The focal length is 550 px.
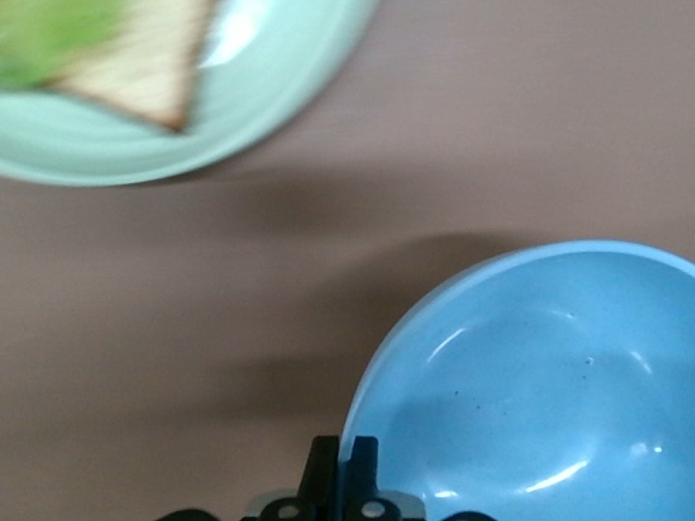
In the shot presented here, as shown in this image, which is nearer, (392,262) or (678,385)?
(678,385)

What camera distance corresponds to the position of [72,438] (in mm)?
239

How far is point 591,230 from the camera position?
8.95 inches

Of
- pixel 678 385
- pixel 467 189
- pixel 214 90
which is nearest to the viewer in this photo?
pixel 678 385

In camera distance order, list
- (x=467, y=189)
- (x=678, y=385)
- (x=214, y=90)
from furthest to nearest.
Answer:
(x=467, y=189) > (x=214, y=90) > (x=678, y=385)

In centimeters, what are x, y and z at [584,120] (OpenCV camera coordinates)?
(9.6, -5.7, 21.6)

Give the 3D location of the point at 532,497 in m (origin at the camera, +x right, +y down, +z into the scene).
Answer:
(0.064, 0.082, 0.185)

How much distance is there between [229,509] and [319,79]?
19.0 centimetres

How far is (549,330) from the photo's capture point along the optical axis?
173 mm

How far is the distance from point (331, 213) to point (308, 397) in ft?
0.262

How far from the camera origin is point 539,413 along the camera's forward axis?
18.1 centimetres

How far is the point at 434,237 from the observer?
22.4 cm

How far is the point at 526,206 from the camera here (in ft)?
0.733

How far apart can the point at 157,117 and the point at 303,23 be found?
0.060m

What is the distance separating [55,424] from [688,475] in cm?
24.2

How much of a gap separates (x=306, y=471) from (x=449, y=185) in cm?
12.7

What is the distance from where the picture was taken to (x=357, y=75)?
0.209m

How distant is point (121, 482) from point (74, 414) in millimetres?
37

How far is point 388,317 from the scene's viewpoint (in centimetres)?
23.0

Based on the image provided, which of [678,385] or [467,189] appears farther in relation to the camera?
[467,189]

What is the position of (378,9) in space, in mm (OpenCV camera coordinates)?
(12, -94, 204)

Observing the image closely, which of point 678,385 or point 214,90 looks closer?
point 678,385

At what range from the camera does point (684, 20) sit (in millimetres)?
208
